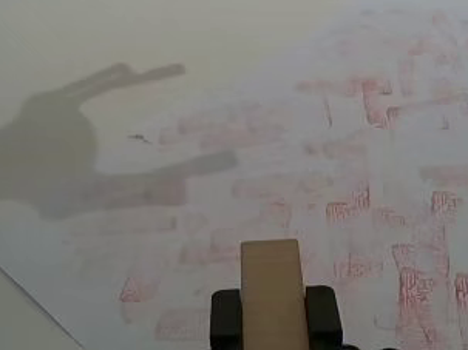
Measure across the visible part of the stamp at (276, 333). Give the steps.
Real span ≈ 1.7 cm
Opposite edges: (241, 335), (307, 333)
Span in the image = √((307 - 241)² + (335 - 333)²) = 66 px
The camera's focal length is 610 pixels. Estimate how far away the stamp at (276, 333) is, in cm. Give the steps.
Distance from the camera = focal length · real span / span in the image = 610 · 1.7 / 66 = 15.7 cm
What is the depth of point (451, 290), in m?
0.207
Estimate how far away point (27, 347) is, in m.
0.196
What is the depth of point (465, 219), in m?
0.232
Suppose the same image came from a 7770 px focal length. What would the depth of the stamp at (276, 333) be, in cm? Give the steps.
Distance from the camera = focal length · real span / span in the image = 7770 · 1.7 / 66 = 200.1 cm
